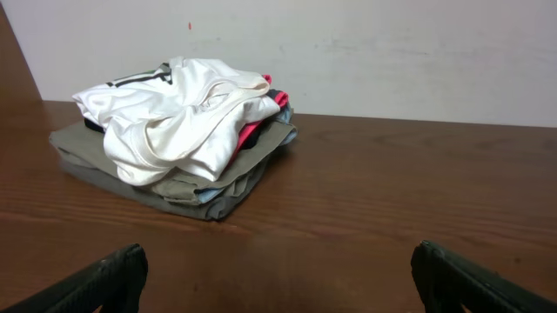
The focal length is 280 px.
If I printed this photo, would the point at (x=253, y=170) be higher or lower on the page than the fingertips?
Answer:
In the photo, the point at (x=253, y=170) appears higher than the fingertips.
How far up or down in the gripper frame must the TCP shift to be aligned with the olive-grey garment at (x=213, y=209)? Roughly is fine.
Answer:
Shift 0.12 m down.
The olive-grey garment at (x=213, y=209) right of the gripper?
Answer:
Nope
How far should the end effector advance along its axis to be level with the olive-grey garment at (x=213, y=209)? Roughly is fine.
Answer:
I'd say 0.18 m.
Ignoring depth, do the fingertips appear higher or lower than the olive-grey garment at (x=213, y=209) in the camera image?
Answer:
The fingertips are lower in the camera image.
